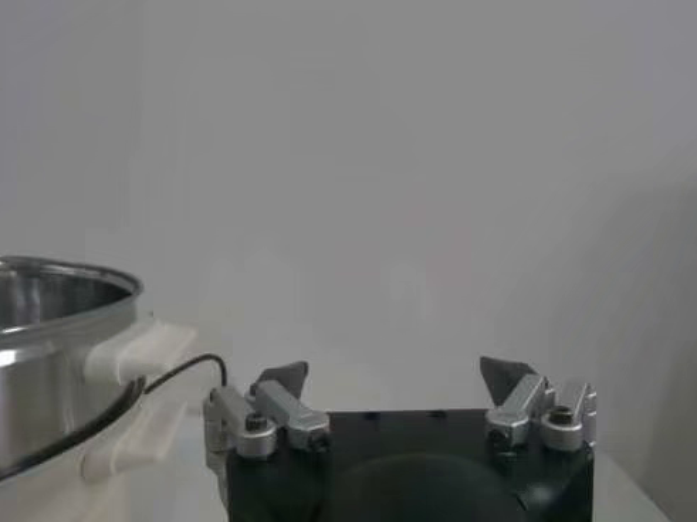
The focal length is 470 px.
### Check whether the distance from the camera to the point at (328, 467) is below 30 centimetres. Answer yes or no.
Yes.

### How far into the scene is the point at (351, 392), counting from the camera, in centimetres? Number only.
63.5

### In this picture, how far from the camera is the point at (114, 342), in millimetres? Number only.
300

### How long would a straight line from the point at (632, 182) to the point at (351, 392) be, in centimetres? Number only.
47.0

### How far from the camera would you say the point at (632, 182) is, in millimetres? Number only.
597

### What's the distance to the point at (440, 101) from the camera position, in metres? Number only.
0.591

